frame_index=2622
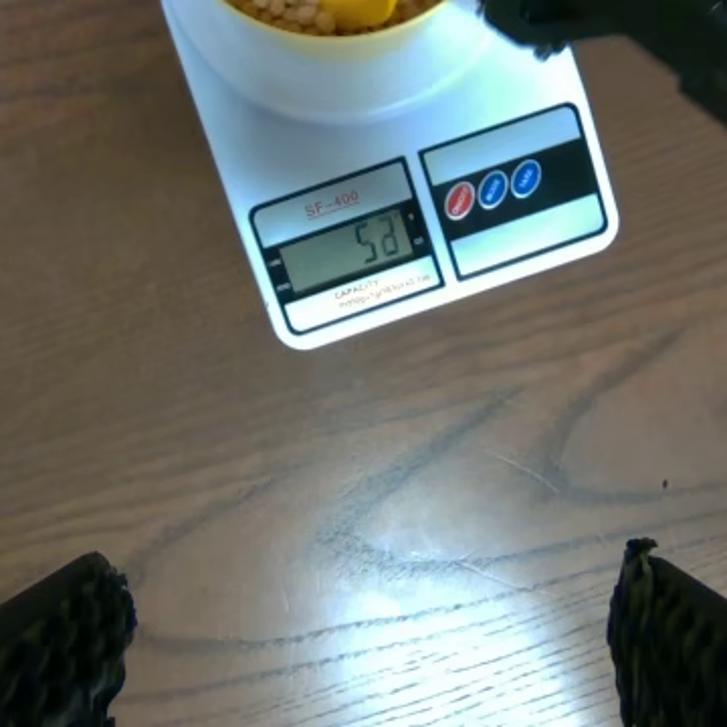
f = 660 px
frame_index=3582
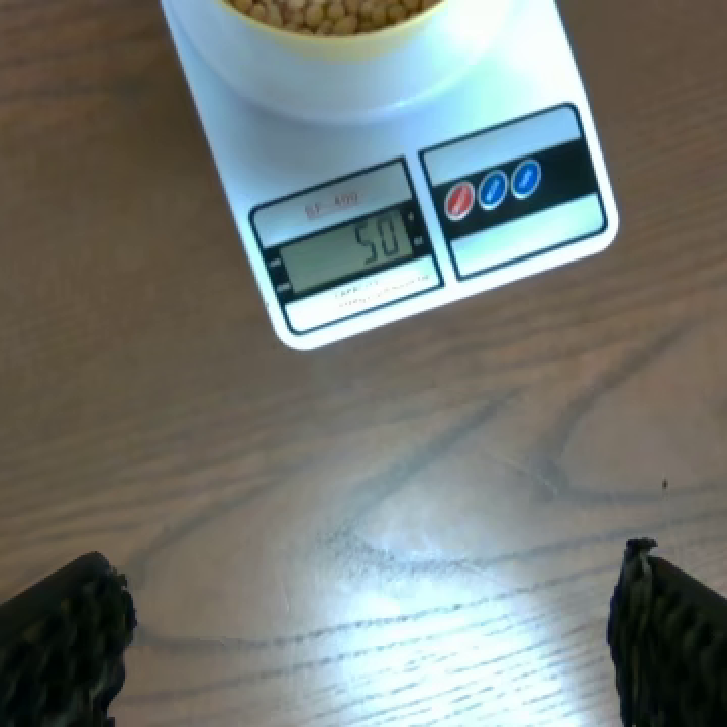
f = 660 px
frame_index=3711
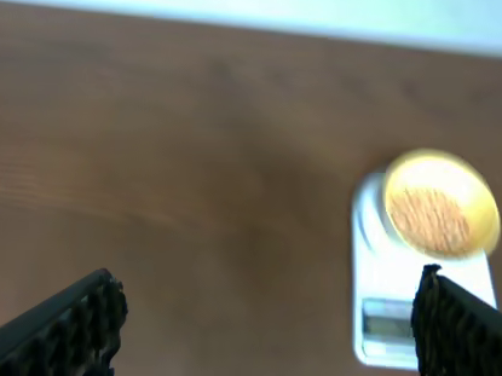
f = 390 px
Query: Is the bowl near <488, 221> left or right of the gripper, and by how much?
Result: Roughly 222 mm to the right for the bowl near <488, 221>.
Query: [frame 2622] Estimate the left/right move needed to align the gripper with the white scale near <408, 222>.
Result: Close to 15 mm to the right.
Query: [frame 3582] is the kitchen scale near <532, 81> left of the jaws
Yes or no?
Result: No
